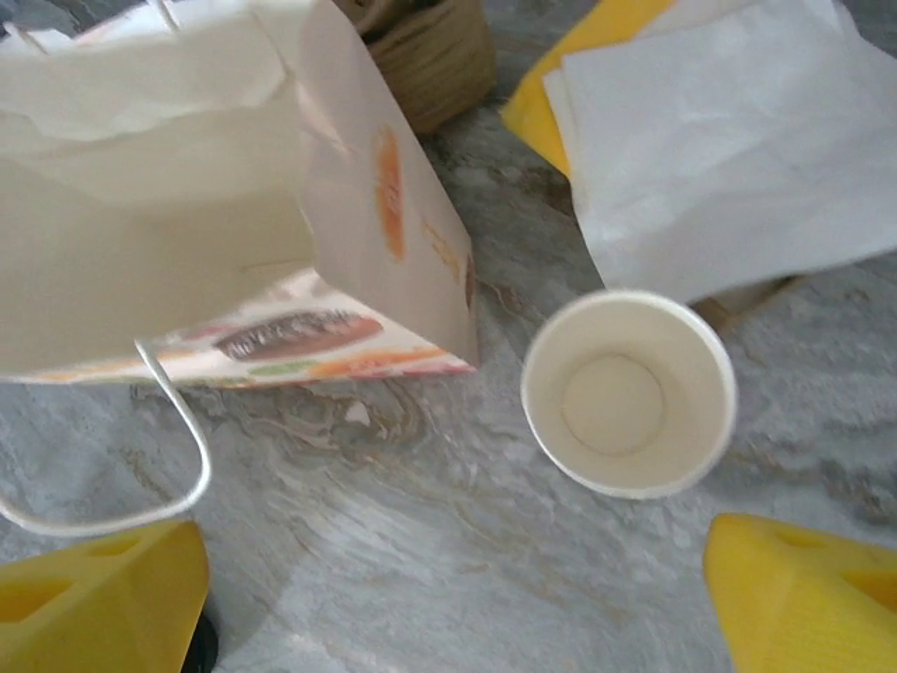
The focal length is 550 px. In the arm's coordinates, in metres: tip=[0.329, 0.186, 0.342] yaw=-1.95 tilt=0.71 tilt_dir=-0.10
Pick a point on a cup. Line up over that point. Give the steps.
Cup: at (631, 391)
Spot straight below the gripper: (559, 486)
Error right in the picture ≈ 0.051 m
Error up in the picture ≈ 0.057 m
Picture right, in the arm's axes = (cos(yaw), sin(yaw)) = (cos(-1.95), sin(-1.95)) = (-0.370, -0.929)
Picture up, in the arm's axes = (-sin(yaw), cos(yaw)) = (0.929, -0.370)
Move = error right × picture right + error up × picture up = 0.051 × (-0.370, -0.929) + 0.057 × (0.929, -0.370) = (0.034, -0.068) m
Target = tip + move = (0.329, 0.186) + (0.034, -0.068) = (0.363, 0.118) m
Distance to move = √(0.034² + (-0.068)²) = 0.076 m
Lined up already (within 0.02 m)? 0.076 ≥ 0.02, so no
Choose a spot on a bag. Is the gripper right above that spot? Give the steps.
Bag: at (222, 195)
Spot straight below the gripper: (559, 486)
Error right in the picture ≈ -0.191 m
Error up in the picture ≈ 0.184 m
Picture right, in the arm's axes = (cos(yaw), sin(yaw)) = (cos(-1.95), sin(-1.95)) = (-0.370, -0.929)
Picture up, in the arm's axes = (-sin(yaw), cos(yaw)) = (0.929, -0.370)
Move = error right × picture right + error up × picture up = -0.191 × (-0.370, -0.929) + 0.184 × (0.929, -0.370) = (0.242, 0.109) m
Target = tip + move = (0.329, 0.186) + (0.242, 0.109) = (0.571, 0.295) m
Distance to move = √(0.242² + 0.109²) = 0.265 m
Lined up (within 0.02 m)? 0.265 ≥ 0.02, so no
